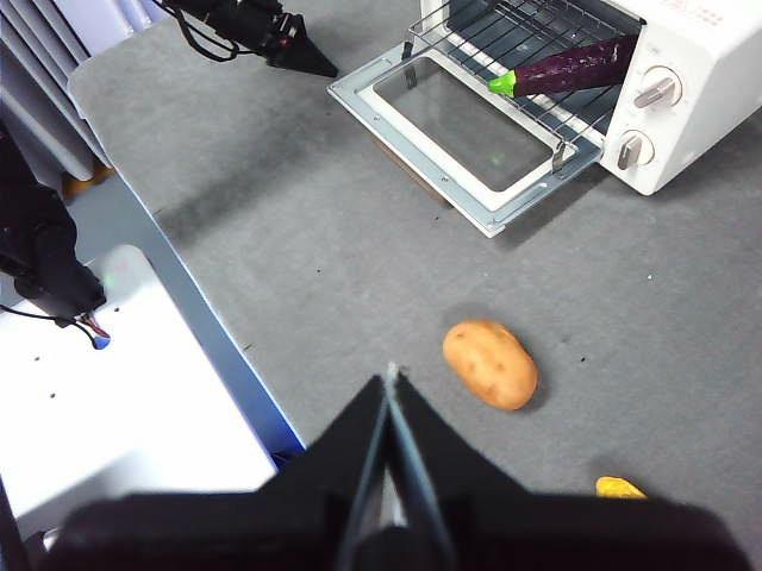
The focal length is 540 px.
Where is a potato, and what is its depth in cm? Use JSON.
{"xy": [488, 365], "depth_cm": 45.9}
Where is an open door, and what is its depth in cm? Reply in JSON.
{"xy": [458, 125], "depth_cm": 66.2}
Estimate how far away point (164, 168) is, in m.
0.669
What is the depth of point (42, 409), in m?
0.526
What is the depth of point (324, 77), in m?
0.722
